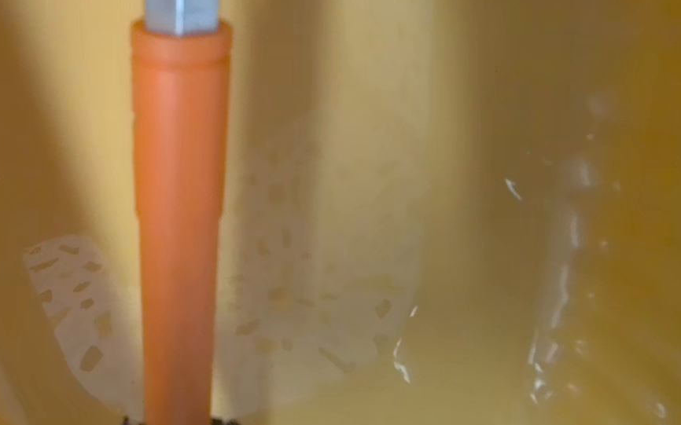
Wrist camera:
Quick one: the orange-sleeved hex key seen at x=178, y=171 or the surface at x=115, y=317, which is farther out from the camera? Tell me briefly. The farther one is the surface at x=115, y=317.
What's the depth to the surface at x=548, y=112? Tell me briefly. 11.8 cm or so.
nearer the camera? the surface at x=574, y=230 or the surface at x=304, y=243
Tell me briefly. The surface at x=304, y=243 is in front.
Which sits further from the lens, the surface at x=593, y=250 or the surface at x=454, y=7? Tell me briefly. My answer is the surface at x=593, y=250.
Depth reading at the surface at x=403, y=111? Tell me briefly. Maybe 10.5 cm.
